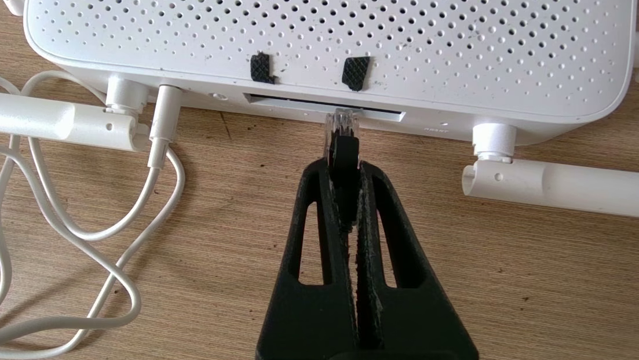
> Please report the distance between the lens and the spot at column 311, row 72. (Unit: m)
0.121
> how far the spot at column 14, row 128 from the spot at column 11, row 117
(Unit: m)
0.004
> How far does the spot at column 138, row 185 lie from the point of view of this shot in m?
0.153
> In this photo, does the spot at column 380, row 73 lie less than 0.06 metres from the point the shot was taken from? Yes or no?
no
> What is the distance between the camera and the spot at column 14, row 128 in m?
0.135
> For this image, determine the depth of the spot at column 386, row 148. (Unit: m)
0.151
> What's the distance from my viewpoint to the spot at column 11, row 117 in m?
0.134
